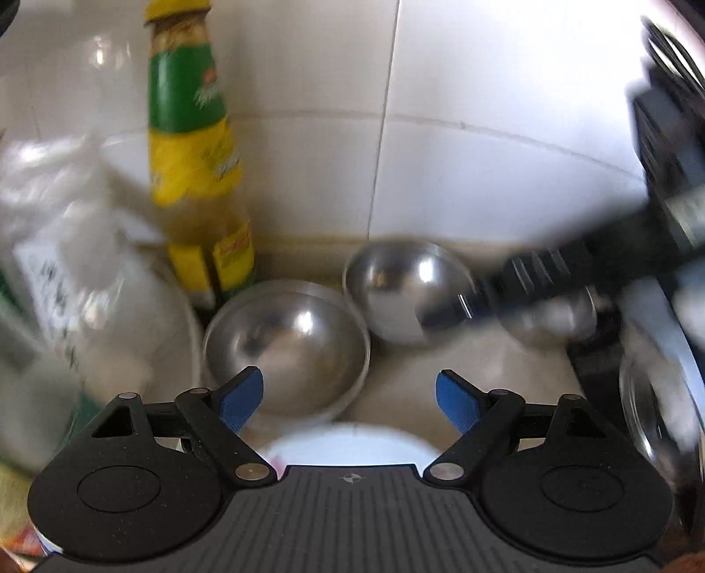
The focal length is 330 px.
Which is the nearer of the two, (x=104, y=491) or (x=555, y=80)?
(x=104, y=491)

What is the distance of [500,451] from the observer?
74 millimetres

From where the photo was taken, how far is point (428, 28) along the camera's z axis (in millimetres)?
176

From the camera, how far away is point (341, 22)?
172 mm

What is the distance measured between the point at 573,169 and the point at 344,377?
0.31 metres

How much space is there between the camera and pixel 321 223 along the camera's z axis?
0.31m

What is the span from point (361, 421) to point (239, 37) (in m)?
0.30

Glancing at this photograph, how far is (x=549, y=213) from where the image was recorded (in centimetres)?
31.6

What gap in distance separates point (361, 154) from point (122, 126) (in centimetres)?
21.0

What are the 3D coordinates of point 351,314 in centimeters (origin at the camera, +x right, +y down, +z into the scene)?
(0.2, 1.1, 23.9)

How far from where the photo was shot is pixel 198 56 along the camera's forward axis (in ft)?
0.44

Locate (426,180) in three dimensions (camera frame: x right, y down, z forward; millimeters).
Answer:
(71, -109, 282)

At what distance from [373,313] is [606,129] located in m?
0.32

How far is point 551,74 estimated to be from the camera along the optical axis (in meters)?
0.20

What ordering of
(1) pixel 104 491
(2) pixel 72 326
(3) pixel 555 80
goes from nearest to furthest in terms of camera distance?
(1) pixel 104 491 → (2) pixel 72 326 → (3) pixel 555 80

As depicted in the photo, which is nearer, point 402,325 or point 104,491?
point 104,491

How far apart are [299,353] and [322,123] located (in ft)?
0.60

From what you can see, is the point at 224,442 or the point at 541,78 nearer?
the point at 224,442

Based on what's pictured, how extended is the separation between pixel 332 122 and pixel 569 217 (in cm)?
29.4

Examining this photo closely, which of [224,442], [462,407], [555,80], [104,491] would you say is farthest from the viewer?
[555,80]

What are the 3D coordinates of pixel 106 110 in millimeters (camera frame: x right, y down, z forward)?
(-204, -158, 184)

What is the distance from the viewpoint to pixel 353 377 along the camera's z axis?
8.41 inches

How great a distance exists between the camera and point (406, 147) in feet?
0.84
